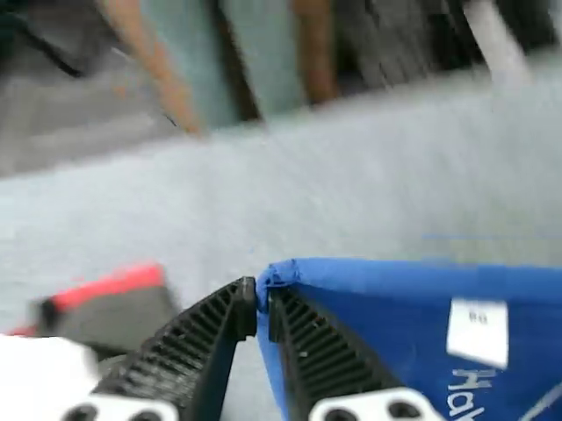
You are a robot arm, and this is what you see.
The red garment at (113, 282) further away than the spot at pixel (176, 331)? yes
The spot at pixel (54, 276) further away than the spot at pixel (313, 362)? yes
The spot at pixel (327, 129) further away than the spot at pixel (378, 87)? no
